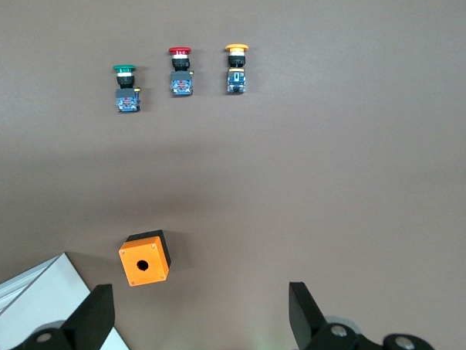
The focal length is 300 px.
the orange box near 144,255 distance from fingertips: 41.2 centimeters
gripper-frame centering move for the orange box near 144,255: left by 12.6 centimeters; down by 12.3 centimeters
